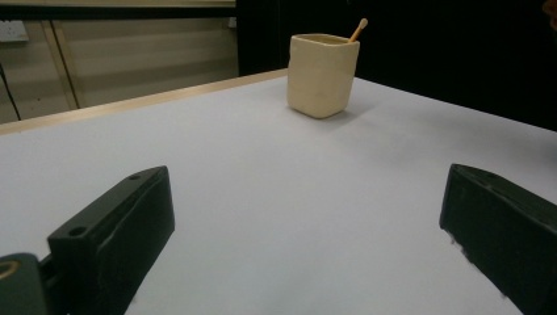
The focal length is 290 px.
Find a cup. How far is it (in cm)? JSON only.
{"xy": [323, 55], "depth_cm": 38.3}
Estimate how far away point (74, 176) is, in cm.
27.5
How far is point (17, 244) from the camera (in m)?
0.204
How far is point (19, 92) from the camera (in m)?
1.133
